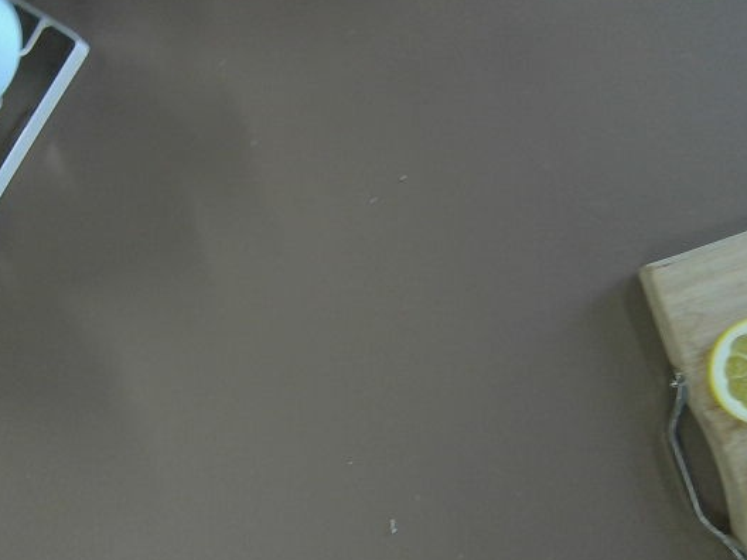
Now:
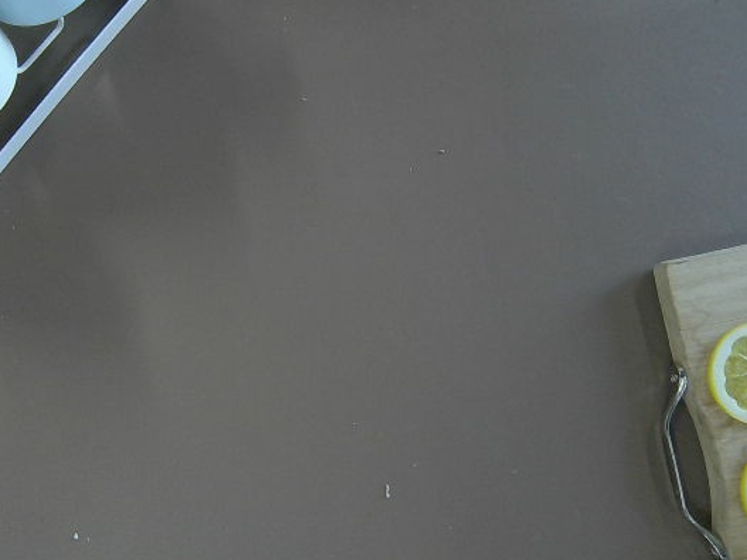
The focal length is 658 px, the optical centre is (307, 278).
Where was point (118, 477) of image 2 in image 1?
[121, 543]
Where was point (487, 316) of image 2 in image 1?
[470, 340]
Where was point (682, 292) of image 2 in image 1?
[671, 295]
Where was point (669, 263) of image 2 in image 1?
[655, 267]
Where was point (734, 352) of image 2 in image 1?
[734, 352]
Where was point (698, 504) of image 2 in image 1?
[713, 509]
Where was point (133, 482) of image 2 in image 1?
[137, 547]
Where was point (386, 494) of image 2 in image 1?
[391, 529]
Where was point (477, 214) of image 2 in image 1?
[447, 236]
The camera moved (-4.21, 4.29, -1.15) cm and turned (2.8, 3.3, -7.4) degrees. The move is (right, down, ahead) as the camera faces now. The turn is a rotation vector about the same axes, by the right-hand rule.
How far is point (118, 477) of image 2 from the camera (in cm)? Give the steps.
Same point in image 1: (121, 543)
Lens distortion: small
With the camera's turn undone = (121, 543) rotated by (-2.8, -3.3, 7.4) degrees = (39, 557)
Parallax in y = 557 - 477 = 80 px
Pixels from centre = 557 - 278 = 279 px
Depth = (focal length × move down - pixels from centre × move ahead) / parallax = (658 × 4.29 - 279 × (-1.15)) / 80 = (2822.82 - (-320.85)) / 80 = 3143.67 / 80 = 39.3 cm
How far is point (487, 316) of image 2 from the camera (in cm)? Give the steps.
Same point in image 1: (470, 340)
Lens distortion: small
With the camera's turn undone = (470, 340) rotated by (-2.8, -3.3, 7.4) degrees = (420, 390)
Parallax in y = 390 - 316 = 74 px
Pixels from centre = 390 - 278 = 112 px
Depth = (focal length × move down - pixels from centre × move ahead) / parallax = (658 × 4.29 - 112 × (-1.15)) / 74 = (2822.82 - (-128.8)) / 74 = 2951.62 / 74 = 39.9 cm
